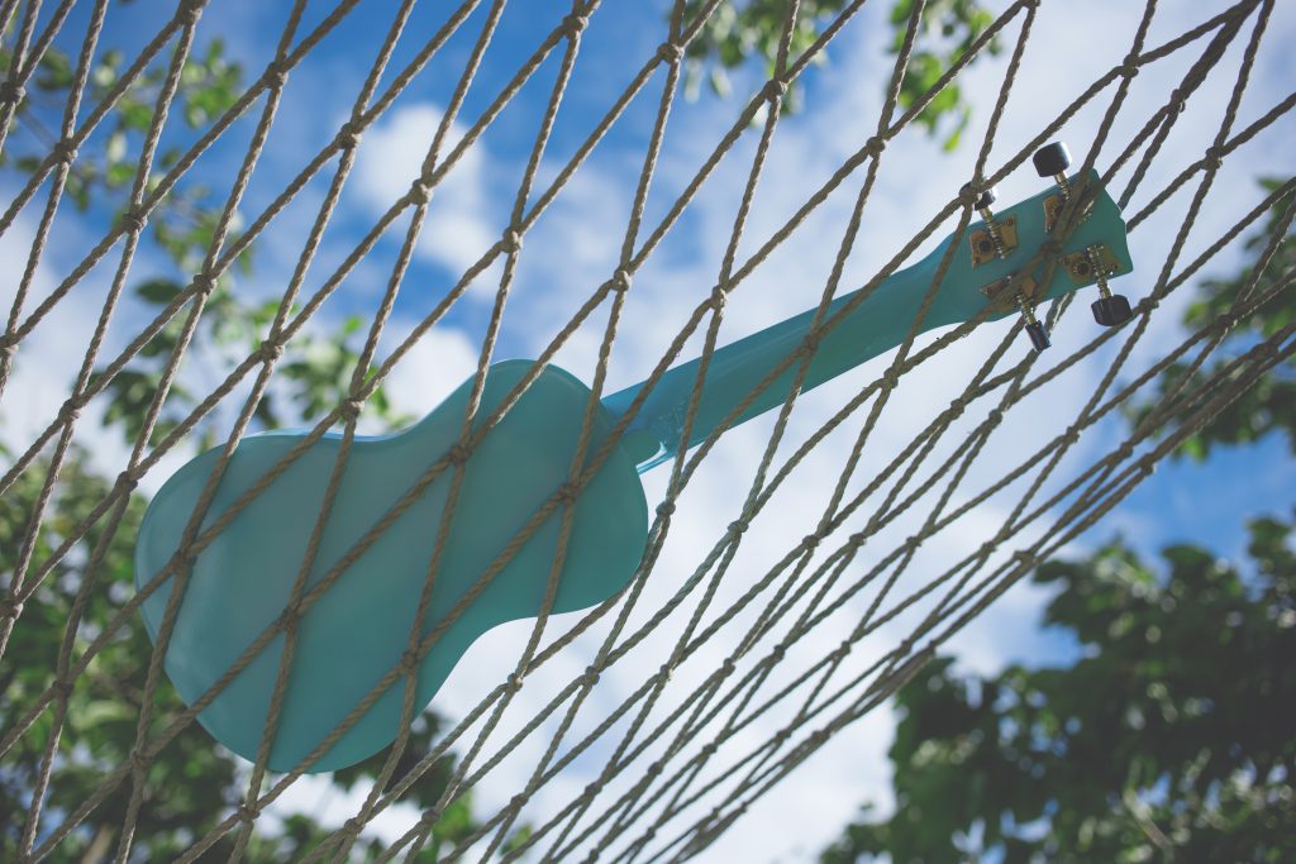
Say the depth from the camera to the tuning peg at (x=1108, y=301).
25.5 in.

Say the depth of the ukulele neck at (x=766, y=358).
27.1 in.

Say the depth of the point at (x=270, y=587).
26.7 in.

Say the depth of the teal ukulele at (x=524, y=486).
26.7 in.

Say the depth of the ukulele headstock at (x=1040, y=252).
25.5 in.

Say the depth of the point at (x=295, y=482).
27.0 in.

